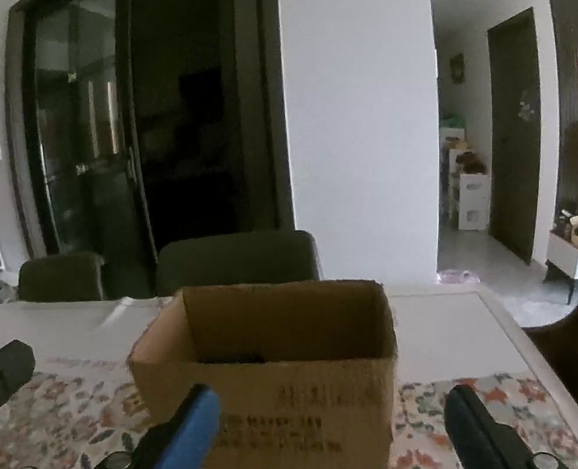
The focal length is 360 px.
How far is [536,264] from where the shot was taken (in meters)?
2.274

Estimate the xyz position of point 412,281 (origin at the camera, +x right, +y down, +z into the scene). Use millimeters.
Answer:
(543, 202, 1507)

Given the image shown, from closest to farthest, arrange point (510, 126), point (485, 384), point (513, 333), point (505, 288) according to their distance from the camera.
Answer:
point (485, 384) < point (513, 333) < point (505, 288) < point (510, 126)

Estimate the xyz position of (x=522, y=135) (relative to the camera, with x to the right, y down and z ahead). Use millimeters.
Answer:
(1888, -910, 2466)

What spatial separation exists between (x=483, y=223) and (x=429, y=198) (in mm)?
2313

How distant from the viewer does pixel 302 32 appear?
1260mm

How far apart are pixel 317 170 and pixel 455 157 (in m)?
2.673

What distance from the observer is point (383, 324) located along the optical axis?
1.101ft

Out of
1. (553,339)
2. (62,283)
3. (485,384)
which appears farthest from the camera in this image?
(62,283)

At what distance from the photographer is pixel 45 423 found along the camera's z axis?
389 millimetres

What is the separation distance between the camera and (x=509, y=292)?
2.058m

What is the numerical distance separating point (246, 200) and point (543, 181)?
2099 mm

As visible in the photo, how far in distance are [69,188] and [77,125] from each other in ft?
1.124

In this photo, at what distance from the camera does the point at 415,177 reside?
137.5cm

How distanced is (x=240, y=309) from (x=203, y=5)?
1.625 metres

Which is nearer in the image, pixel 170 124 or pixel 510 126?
pixel 170 124

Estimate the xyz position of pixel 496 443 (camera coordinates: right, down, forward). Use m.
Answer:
(0.052, 0.051, 0.068)

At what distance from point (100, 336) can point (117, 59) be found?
142.7 centimetres

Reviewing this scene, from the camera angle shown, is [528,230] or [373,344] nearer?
[373,344]

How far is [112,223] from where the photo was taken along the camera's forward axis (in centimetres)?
173.1

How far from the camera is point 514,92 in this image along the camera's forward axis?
2.495m

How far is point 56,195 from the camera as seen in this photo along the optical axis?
1725mm

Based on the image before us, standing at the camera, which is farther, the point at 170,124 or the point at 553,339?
the point at 170,124
